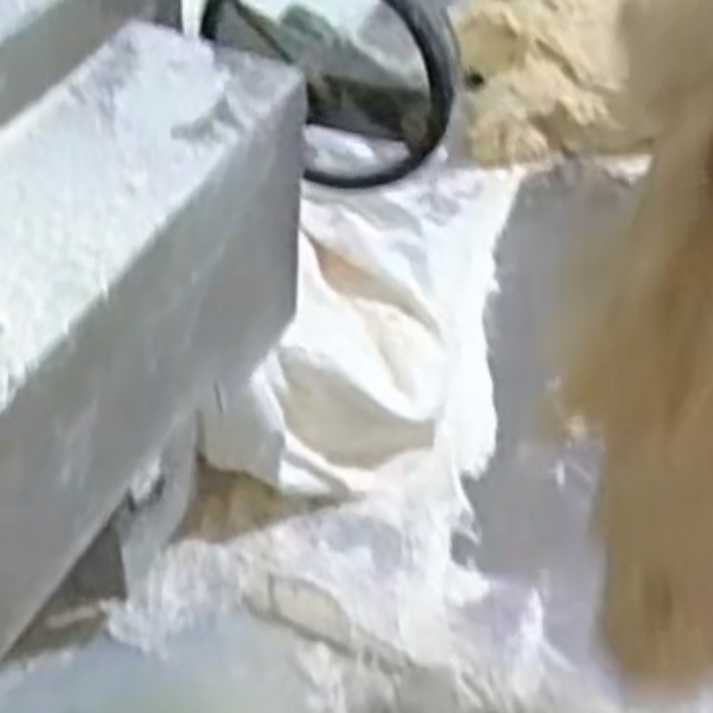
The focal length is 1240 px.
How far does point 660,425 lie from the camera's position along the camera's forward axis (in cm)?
48.0

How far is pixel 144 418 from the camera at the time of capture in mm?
443

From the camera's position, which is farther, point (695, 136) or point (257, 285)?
point (257, 285)

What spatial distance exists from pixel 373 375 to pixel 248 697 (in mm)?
228

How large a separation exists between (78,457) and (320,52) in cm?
21.5

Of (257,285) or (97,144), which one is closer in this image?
(97,144)

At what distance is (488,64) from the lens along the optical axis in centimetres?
116.7

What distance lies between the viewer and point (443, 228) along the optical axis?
3.452ft

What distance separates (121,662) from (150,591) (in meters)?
0.046

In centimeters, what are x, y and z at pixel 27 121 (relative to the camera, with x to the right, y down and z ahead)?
(-11.6, -8.3, 43.2)

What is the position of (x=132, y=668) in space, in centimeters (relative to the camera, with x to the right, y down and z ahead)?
(-13.2, 18.3, 73.1)

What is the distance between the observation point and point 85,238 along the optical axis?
39.5 centimetres

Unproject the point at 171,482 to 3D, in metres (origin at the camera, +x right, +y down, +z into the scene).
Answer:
(-0.110, 0.075, 0.735)

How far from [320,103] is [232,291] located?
0.292ft

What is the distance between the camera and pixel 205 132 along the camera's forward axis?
0.439 m

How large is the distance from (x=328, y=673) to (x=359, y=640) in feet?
0.089

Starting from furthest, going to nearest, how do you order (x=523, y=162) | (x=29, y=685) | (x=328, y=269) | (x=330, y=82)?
(x=523, y=162) > (x=328, y=269) > (x=29, y=685) > (x=330, y=82)

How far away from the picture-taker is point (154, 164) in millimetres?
425

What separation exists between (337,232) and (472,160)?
22.7 cm

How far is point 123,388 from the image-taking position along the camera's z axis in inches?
16.42

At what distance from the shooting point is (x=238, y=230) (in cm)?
46.1

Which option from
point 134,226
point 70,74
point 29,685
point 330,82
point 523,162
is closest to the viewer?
point 134,226

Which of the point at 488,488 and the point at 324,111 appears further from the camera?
the point at 488,488
